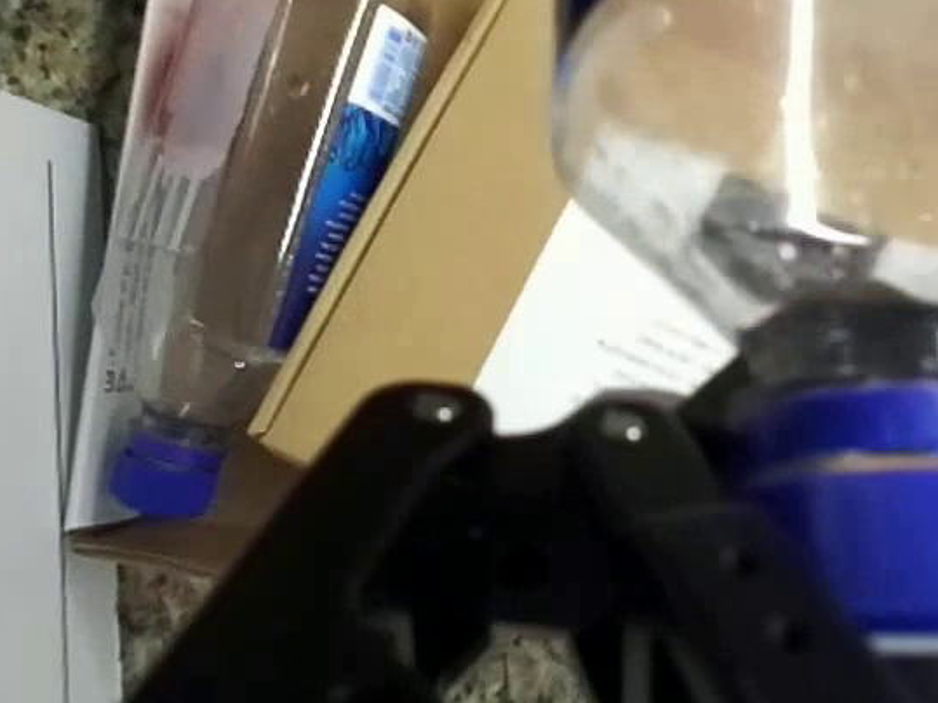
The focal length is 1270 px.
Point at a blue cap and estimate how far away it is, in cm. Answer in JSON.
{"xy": [162, 468], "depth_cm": 37.8}
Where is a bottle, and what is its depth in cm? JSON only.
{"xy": [294, 68], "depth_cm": 37.2}
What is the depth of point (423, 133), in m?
0.38
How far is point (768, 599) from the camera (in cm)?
9.3
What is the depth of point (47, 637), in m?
0.38
